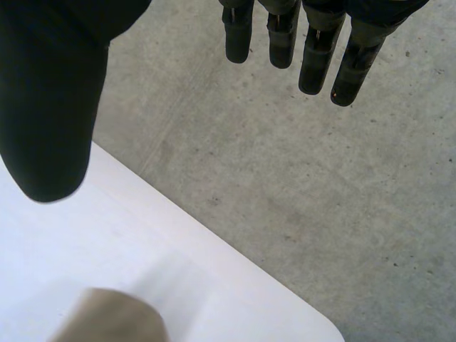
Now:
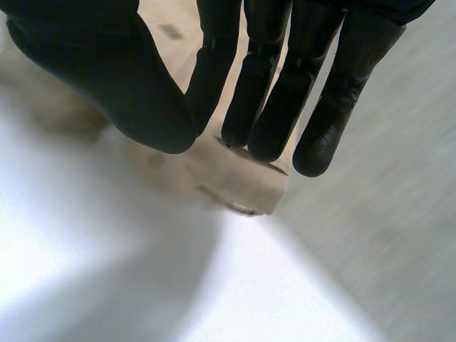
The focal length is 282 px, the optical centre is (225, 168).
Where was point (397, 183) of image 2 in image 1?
[300, 170]
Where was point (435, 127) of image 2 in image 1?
[320, 122]
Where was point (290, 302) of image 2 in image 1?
[234, 282]
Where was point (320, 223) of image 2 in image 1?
[249, 212]
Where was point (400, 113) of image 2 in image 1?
[294, 114]
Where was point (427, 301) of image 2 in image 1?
[334, 254]
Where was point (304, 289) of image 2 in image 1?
[245, 269]
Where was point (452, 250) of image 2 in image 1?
[345, 213]
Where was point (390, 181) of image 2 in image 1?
[295, 169]
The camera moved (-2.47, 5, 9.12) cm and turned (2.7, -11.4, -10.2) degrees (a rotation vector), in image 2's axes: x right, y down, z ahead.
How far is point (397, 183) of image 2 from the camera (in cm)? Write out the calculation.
Match in image 1: (300, 170)
Lens distortion: small
Without the rotation = (300, 170) rotated by (-2.7, 11.4, 10.2) degrees = (361, 204)
Disparity in x = 361 − 397 = -36 px
Pixels from centre = 361 − 225 = 136 px
Depth = (focal length × move right − pixels from centre × move ahead) / disparity = (282 × (-2.47) − 136 × 9.12) / (-36) = (-696.54 − 1240.32) / (-36) = -1936.86 / (-36) = 53.8 cm
